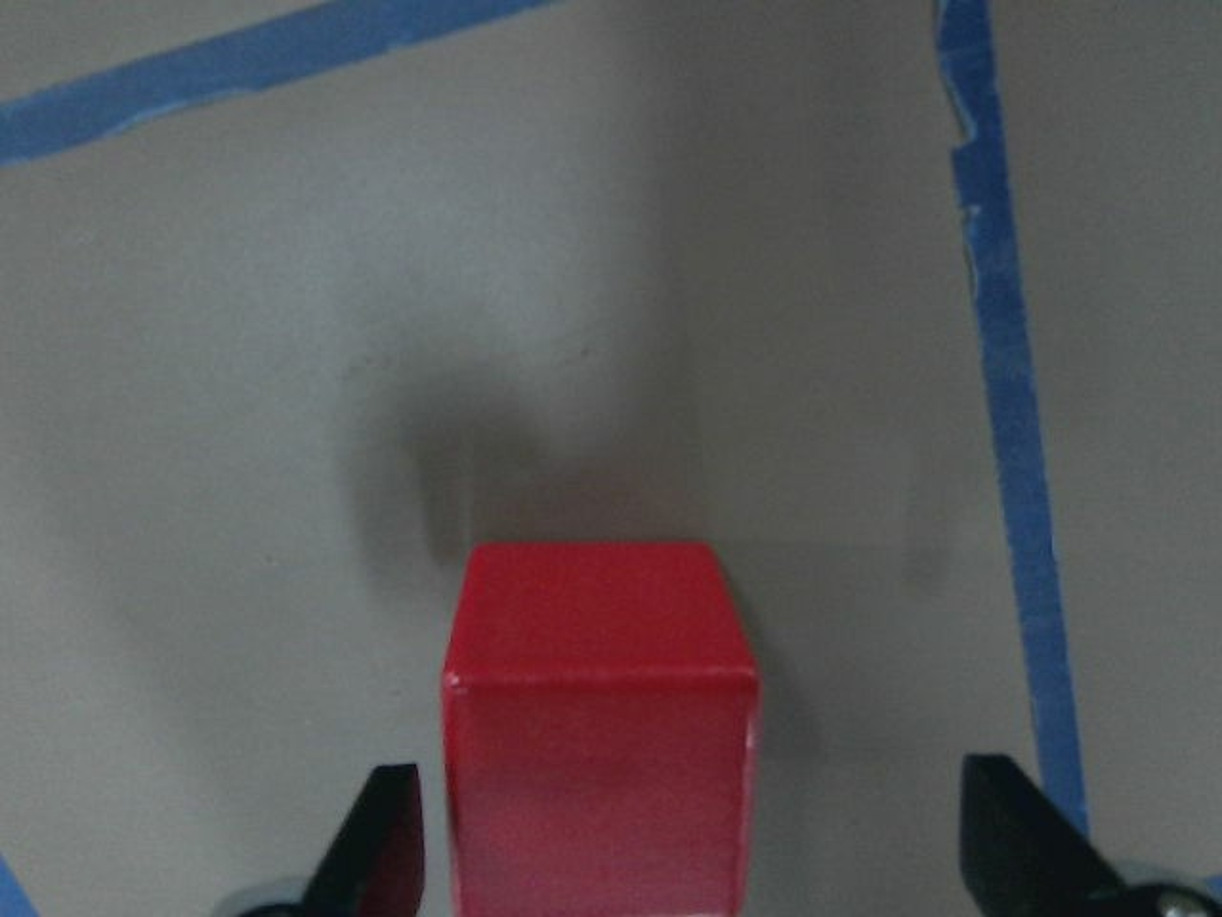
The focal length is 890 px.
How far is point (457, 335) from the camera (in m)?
0.167
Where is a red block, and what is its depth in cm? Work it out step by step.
Pixel: (600, 686)
Endpoints: (445, 729), (755, 729)
Size in the image = 755 - 445 = 310 px
Real size: about 4.7 cm
Distance = focal length * real size / size in the image = 890 * 4.7 / 310 = 13.5 cm
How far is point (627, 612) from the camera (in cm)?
15.3
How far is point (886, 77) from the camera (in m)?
0.157
